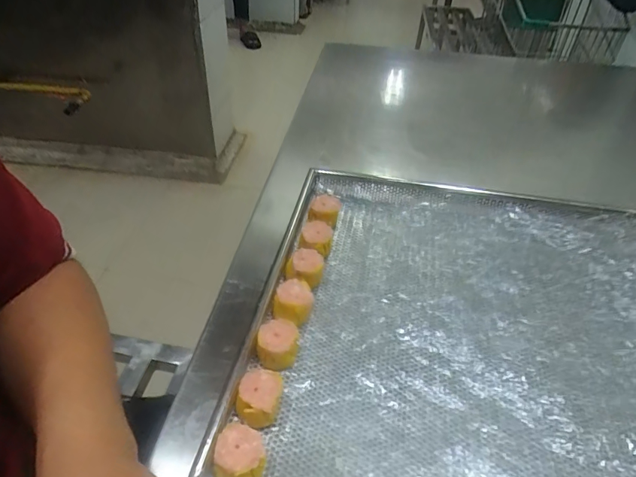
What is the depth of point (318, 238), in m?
0.474
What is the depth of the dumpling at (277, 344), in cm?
38.3
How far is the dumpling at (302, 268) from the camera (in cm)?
45.5
